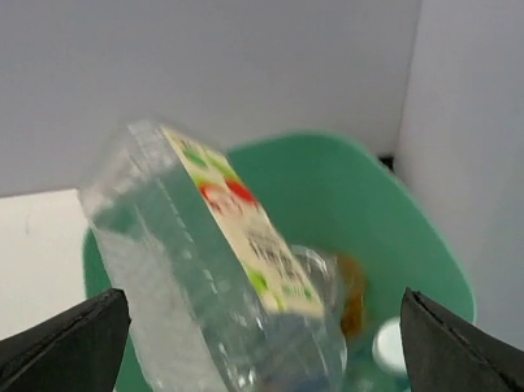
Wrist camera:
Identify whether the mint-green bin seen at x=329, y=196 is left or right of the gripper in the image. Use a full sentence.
Relative to the gripper, the mint-green bin seen at x=329, y=196 is on the right.

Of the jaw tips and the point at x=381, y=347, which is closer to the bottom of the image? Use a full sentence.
The point at x=381, y=347 is closer to the bottom edge than the jaw tips.

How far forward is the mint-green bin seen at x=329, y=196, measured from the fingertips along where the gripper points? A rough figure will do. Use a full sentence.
The forward distance from the fingertips along the approach axis to the mint-green bin seen at x=329, y=196 is 8 inches.

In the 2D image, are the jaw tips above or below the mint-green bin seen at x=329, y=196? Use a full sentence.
In the 2D image, the jaw tips are below the mint-green bin seen at x=329, y=196.

